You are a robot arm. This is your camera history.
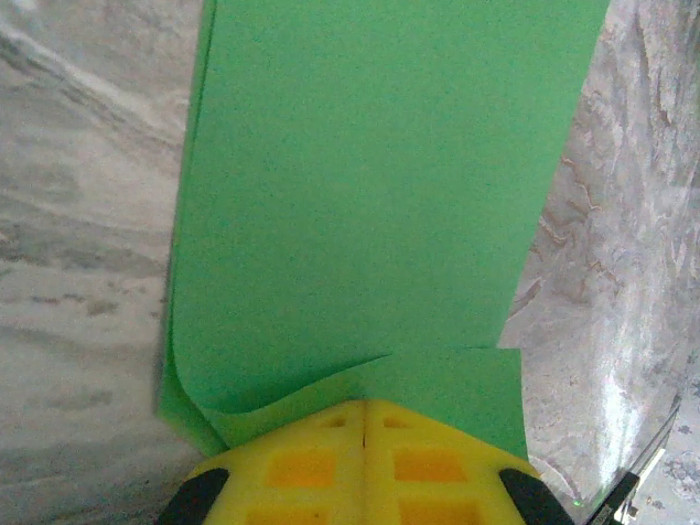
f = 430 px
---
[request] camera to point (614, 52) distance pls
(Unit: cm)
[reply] 13.3 cm
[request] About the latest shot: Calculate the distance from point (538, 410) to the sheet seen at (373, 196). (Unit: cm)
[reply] 14.0 cm
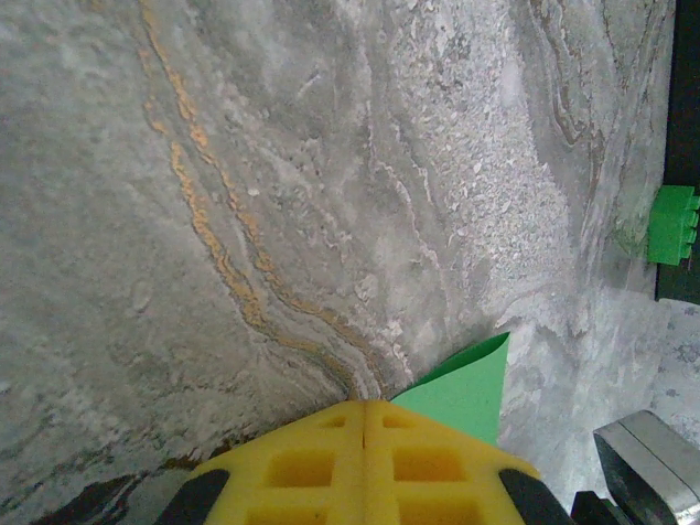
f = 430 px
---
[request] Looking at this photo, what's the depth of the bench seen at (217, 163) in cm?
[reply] 6.2 cm
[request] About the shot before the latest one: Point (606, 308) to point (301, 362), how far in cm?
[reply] 18.1 cm
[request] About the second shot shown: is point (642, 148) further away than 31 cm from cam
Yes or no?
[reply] no
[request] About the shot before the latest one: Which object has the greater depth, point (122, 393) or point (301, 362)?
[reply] point (301, 362)
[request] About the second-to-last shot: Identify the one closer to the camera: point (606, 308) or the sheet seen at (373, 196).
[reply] the sheet seen at (373, 196)
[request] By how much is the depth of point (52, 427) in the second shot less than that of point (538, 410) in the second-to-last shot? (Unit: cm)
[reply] 12.2 cm
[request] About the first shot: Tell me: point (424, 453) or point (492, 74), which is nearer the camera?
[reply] point (424, 453)
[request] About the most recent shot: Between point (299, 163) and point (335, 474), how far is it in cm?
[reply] 4.9 cm
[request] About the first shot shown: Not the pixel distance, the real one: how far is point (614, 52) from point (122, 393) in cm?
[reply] 16.0 cm
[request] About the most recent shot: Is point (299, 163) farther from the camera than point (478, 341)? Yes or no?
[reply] no
